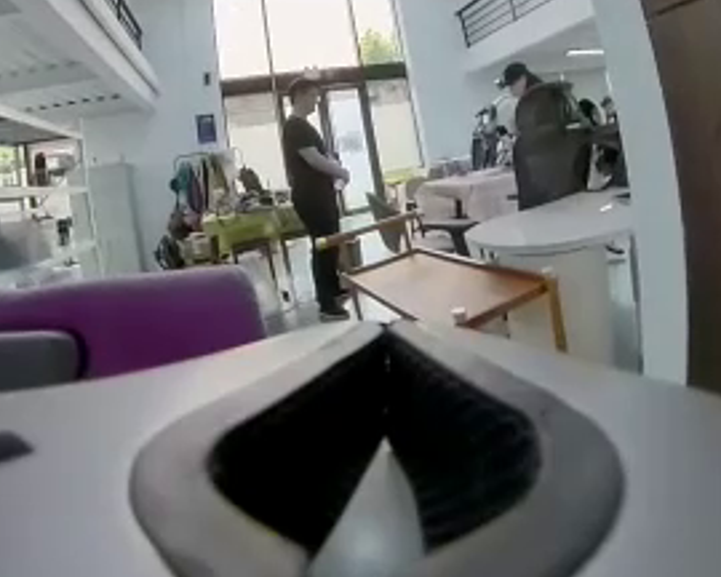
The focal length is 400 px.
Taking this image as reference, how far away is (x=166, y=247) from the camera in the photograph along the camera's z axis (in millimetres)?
4737

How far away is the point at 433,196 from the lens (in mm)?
2606

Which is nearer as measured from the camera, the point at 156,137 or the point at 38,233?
the point at 38,233

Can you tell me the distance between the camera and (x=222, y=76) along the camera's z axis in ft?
16.633

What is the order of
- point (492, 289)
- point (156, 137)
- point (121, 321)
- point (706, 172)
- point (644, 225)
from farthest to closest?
point (156, 137), point (492, 289), point (644, 225), point (706, 172), point (121, 321)

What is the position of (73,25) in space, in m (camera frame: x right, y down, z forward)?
(-2.130, -1.648, 2.127)

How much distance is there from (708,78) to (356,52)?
620.7 centimetres

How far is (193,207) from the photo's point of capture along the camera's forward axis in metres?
5.012

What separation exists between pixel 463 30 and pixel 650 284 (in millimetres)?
6696

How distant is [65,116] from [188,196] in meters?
2.131

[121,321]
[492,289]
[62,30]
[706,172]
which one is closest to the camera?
[121,321]

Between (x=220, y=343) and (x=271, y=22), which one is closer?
(x=220, y=343)

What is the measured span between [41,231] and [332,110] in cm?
477.1

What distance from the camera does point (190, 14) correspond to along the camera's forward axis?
4.658 metres

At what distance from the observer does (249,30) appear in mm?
4999

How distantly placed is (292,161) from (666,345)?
85.77 inches

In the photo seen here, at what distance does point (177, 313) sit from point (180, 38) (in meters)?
6.188

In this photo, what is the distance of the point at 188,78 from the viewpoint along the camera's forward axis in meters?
4.891

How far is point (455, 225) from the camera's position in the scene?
4.369 ft

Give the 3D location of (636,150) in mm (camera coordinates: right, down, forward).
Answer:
(436, -184, 527)

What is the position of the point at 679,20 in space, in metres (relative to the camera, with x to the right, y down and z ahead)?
(0.436, -0.318, 0.359)

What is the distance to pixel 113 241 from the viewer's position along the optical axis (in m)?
4.837

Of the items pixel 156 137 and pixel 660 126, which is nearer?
pixel 660 126
